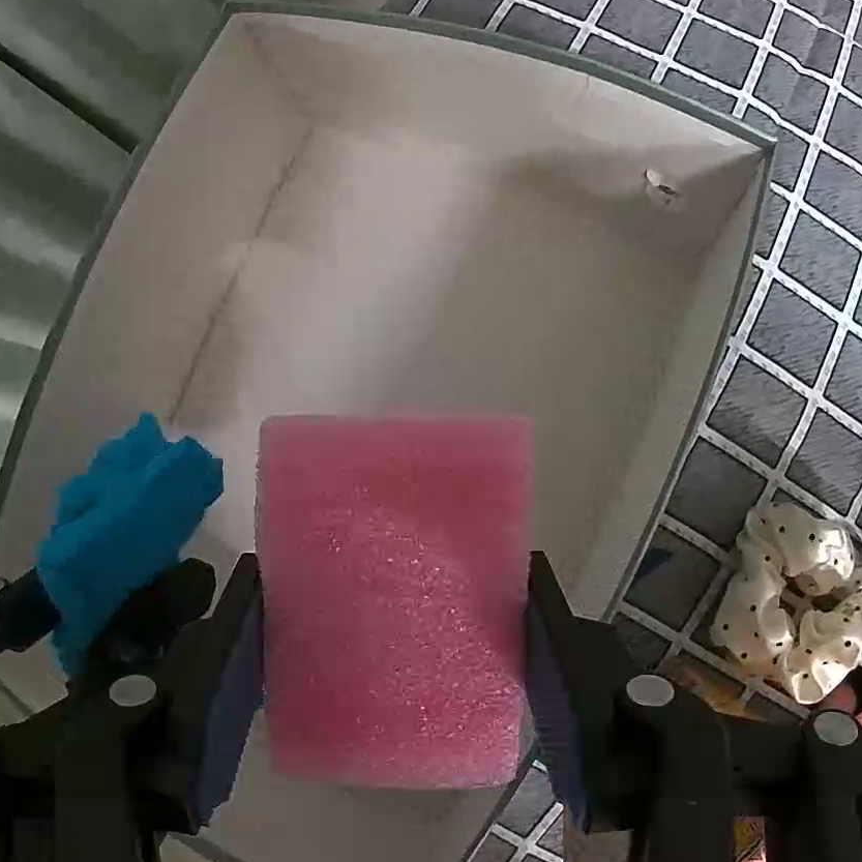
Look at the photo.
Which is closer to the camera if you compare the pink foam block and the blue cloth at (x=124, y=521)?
the pink foam block
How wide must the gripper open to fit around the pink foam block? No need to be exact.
4 cm
